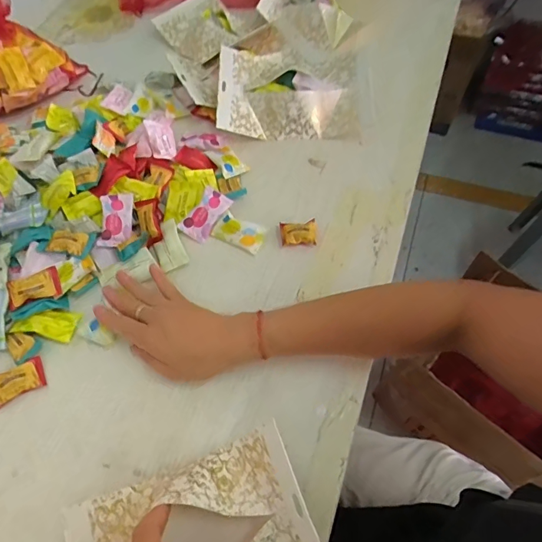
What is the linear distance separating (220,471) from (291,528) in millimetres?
76

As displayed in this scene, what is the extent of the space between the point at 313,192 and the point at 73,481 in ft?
1.342

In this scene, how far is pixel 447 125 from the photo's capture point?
1763 mm

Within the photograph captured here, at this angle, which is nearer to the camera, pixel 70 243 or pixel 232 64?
pixel 70 243

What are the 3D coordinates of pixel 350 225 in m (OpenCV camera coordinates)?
(0.097, -0.056, 0.519)

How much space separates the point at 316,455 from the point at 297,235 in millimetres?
237

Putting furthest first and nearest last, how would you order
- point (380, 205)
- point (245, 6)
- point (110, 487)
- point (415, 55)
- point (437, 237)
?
point (437, 237) → point (245, 6) → point (415, 55) → point (380, 205) → point (110, 487)

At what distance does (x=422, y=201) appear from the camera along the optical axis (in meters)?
1.494

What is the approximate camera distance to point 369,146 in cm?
57.7

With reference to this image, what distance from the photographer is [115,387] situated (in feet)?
1.396

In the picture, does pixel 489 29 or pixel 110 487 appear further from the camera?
pixel 489 29

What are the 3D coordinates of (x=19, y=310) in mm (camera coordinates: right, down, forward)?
(-266, 42, 447)

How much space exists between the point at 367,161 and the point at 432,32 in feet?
1.002

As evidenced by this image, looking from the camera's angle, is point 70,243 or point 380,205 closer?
point 70,243

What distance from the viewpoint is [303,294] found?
0.472 metres

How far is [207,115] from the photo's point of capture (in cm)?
61.9

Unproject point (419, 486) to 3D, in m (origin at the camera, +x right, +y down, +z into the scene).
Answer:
(0.183, 0.266, 0.522)

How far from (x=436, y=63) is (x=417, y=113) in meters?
0.134

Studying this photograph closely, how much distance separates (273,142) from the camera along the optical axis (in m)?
0.598

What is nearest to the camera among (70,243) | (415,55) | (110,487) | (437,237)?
(110,487)

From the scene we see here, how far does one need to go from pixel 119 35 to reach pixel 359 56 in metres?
0.443

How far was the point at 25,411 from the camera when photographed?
41.7 cm

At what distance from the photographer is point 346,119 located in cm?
58.6
